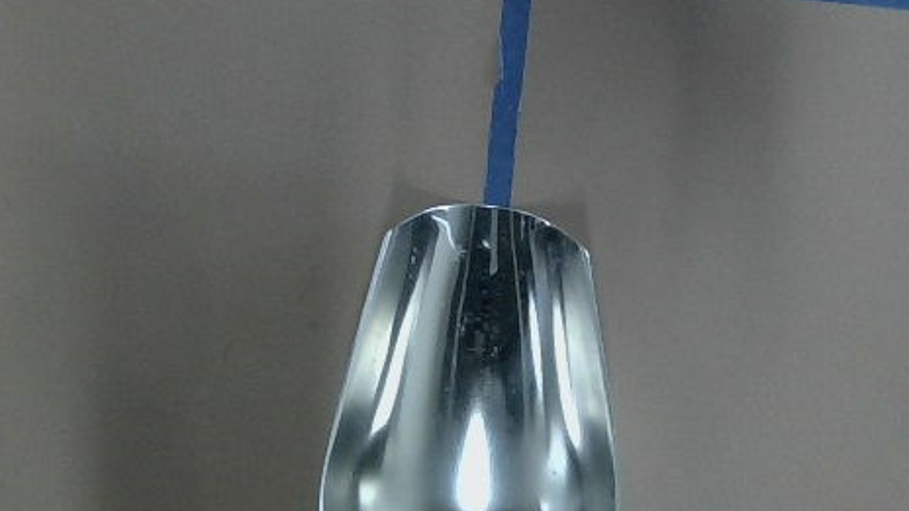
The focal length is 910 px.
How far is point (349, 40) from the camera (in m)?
0.324
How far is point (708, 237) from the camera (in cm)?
33.0
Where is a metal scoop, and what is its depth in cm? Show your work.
Location: (469, 470)
Edges: (324, 479), (614, 479)
Span in the image = 614 - 324 = 290 px
Actual span ≈ 10.1 cm
Distance from the camera = focal length × actual span / span in the image = 910 × 10.1 / 290 = 31.7 cm
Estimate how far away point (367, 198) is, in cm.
32.7
